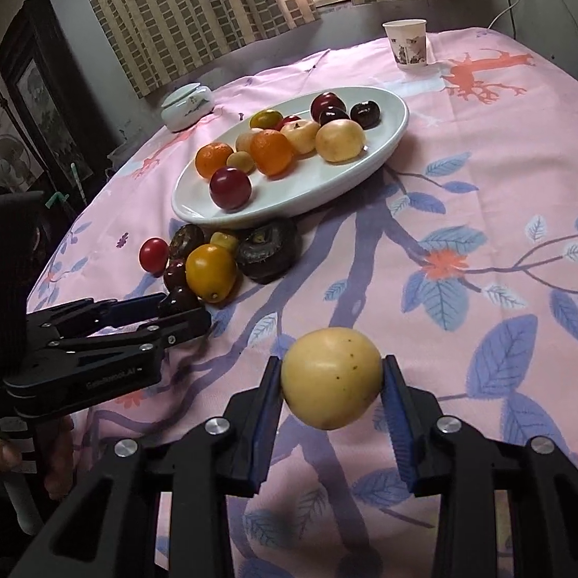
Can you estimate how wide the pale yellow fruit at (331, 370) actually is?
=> Roughly 4 cm.
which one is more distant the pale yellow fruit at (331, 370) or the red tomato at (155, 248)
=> Farther: the red tomato
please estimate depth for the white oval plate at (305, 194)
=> 21 cm, roughly.
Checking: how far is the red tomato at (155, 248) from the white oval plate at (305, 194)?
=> Straight line: 16 cm.
